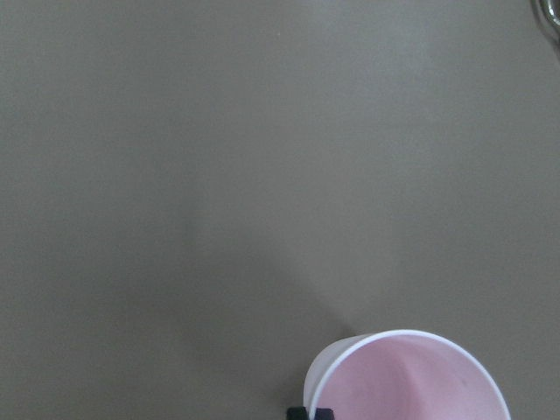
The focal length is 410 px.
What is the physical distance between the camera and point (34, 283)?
240 mm

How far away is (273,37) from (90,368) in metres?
0.251

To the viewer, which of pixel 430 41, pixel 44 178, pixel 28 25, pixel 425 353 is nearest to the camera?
pixel 425 353

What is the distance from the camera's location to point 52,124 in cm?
26.5

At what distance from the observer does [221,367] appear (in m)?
0.238

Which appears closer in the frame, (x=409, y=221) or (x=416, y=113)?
(x=409, y=221)

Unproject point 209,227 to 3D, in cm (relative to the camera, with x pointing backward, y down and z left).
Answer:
(-25.9, 0.9, 4.5)

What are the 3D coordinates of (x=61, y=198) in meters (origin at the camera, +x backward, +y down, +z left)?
(-0.254, -0.009, 0.137)

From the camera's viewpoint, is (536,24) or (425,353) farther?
(536,24)

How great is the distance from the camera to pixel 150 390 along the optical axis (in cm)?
23.1

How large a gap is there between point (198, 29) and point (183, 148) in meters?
0.094

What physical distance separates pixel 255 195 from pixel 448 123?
153 mm

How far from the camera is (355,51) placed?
0.305 metres

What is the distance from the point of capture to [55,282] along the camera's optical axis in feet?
0.790

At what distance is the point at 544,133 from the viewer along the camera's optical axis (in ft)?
1.001

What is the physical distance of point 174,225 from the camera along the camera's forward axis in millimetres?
257

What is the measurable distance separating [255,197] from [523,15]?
27.2 centimetres

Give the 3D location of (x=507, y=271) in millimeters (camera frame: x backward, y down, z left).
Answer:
(-273, 40, -153)

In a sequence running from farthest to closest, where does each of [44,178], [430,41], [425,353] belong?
[430,41] > [44,178] > [425,353]

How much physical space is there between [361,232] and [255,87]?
0.126 metres

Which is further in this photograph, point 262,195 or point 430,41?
point 430,41

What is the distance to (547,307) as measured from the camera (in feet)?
0.885

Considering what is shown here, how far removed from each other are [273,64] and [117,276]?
0.180m
